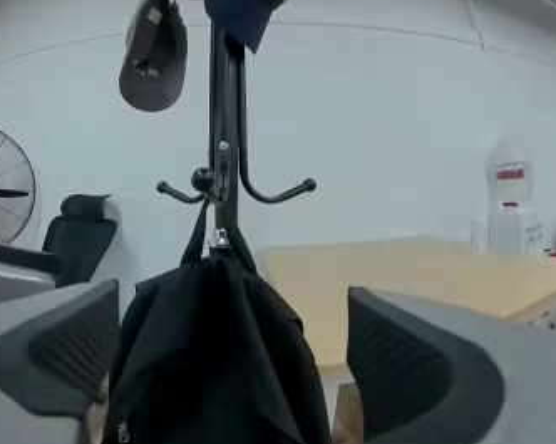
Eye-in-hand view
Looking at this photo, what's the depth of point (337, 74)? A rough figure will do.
Around 53 inches.

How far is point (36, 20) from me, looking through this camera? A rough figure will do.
Around 37 inches.

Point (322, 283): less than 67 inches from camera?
Yes.

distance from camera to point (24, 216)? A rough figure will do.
Around 41 inches.

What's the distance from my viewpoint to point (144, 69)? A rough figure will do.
Around 16 inches.

